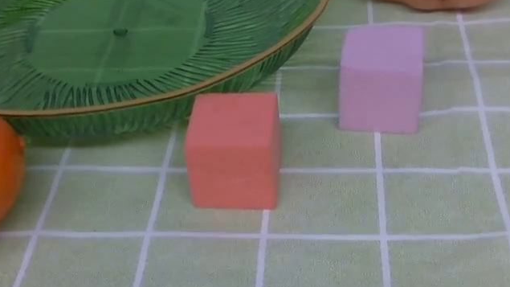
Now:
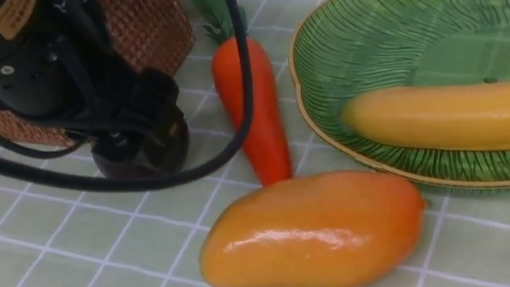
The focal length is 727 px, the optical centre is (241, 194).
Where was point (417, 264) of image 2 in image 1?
[28, 226]
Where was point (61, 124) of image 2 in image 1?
moved
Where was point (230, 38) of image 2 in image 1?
out of view
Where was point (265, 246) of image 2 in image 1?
out of view
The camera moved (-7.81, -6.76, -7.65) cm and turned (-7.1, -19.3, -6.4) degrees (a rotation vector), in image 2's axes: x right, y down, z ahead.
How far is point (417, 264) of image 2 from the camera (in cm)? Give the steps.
In image 1: (28, 226)
Lens distortion: small
Corrected for the turn = (28, 226) rotated by (7.1, 19.3, 6.4) degrees = (281, 126)
Disparity in y = 126 - 264 = -138 px
Pixels from centre = 126 - 194 = -68 px
Depth = (focal length * move down - pixels from centre * move ahead) / disparity = (727 * (-6.76) - (-68) * (-7.65)) / (-138) = (-4914.52 - 520.2) / (-138) = -5434.72 / (-138) = 39.4 cm
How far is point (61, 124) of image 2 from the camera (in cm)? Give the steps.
In image 1: it moved, so can't triangulate
Estimated depth: about 36.9 cm
